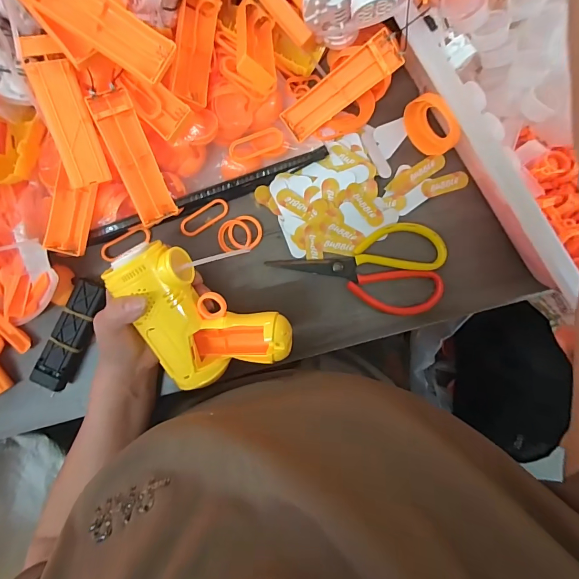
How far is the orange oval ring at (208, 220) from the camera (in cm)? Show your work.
Edge pixels: (181, 232), (228, 203)
Physical span across the view ≈ 5.8 cm
Span in pixels = √((228 − 181)² + (232 − 203)²) = 55 px
Focal length ≈ 360 px
Distance = focal length × physical span / span in pixels = 360 × 5.8 / 55 = 38.0 cm
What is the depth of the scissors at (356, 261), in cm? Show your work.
Edge pixels: (265, 263), (447, 250)
Physical span across the view ≈ 18.6 cm
Span in pixels = √((447 − 265)² + (263 − 250)²) = 182 px
Distance = focal length × physical span / span in pixels = 360 × 18.6 / 182 = 36.8 cm
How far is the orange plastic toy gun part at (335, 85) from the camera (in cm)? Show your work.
Edge pixels: (287, 125), (397, 41)
Physical span across the view ≈ 12.7 cm
Span in pixels = √((397 − 287)² + (125 − 41)²) = 138 px
Distance = focal length × physical span / span in pixels = 360 × 12.7 / 138 = 33.1 cm
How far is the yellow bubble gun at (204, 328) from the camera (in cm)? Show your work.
Edge pixels: (131, 247), (223, 374)
Physical span across the view ≈ 13.1 cm
Span in pixels = √((223 − 131)² + (374 − 247)²) = 157 px
Distance = focal length × physical span / span in pixels = 360 × 13.1 / 157 = 30.0 cm
